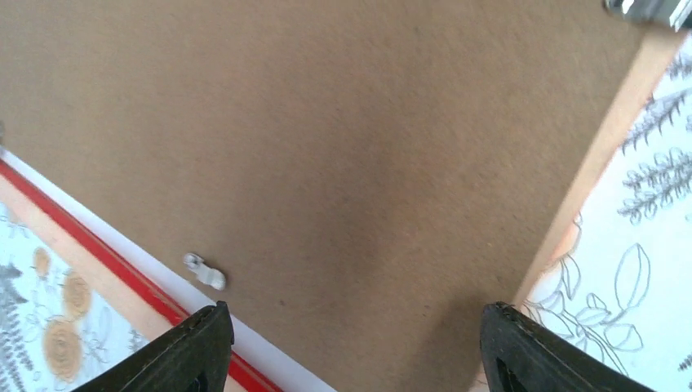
For alignment with the thin white strip at pixel (277, 364), how should the TCP move across and up or down in its own frame, in millimetres? Shift 31 mm to the left and 53 mm down.
How big is the gap between the gripper tips and the small clip at pixel (205, 271), in millimetres? Approximately 82 mm.
What is the forward (approach-axis) distance from the jaw tips to the thin white strip at pixel (277, 364), in millimetres? It's 30 mm.
